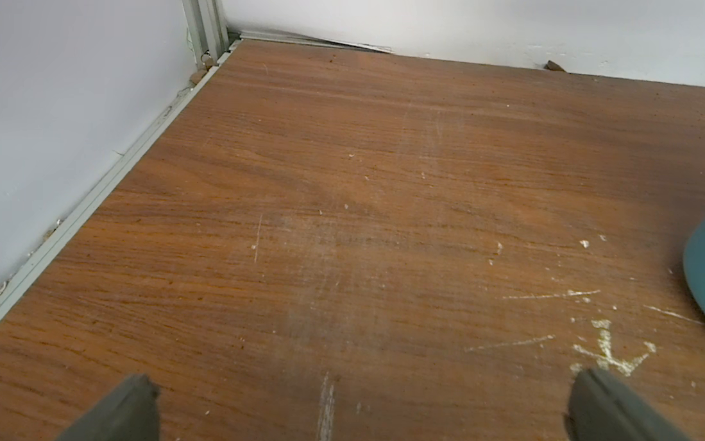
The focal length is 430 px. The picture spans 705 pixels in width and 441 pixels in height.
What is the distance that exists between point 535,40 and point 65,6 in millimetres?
399

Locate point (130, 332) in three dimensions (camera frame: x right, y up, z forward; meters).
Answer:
(-0.112, -0.051, 0.230)

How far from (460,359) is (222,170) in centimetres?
19.5

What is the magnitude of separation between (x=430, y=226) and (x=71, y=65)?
0.916 feet

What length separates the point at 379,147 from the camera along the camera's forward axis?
12.67 inches

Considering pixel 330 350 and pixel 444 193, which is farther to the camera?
pixel 444 193

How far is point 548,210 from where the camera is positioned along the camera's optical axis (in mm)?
280

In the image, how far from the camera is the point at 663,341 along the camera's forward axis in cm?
22.5

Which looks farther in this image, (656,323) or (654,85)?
(654,85)

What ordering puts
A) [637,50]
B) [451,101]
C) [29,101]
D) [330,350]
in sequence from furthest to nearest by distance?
[637,50]
[451,101]
[29,101]
[330,350]

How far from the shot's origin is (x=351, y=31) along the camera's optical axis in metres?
0.424

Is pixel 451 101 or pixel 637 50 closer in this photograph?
pixel 451 101

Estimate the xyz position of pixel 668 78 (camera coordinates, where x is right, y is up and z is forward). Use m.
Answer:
(0.303, 0.128, 0.397)

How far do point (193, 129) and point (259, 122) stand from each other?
52 millimetres

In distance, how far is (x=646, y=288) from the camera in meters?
0.244

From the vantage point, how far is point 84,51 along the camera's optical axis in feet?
1.028

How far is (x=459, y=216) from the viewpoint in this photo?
0.278m

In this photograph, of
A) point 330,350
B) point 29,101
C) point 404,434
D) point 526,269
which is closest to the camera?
point 404,434

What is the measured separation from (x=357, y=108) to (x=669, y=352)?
9.81 inches

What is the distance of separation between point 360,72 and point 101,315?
0.275 m

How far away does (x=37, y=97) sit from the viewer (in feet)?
0.938

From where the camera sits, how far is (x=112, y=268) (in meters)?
0.256

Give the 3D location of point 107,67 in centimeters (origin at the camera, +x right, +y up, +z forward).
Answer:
(-19.9, 11.7, 33.7)
